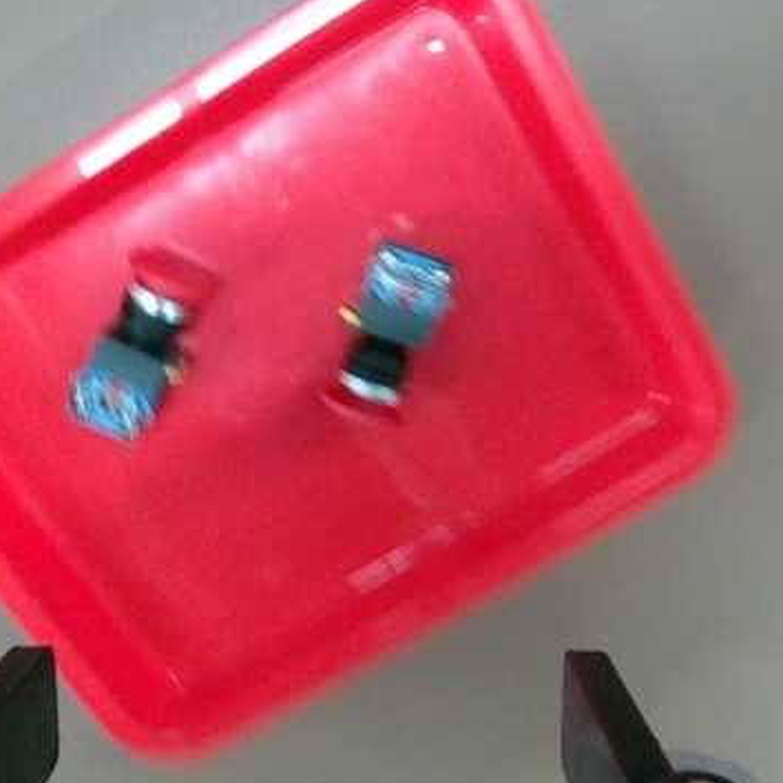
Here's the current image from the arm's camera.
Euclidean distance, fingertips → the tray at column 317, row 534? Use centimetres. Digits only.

25.2

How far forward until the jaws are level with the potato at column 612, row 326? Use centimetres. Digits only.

Not in frame

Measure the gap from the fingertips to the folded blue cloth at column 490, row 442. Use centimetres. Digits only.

Not in the image

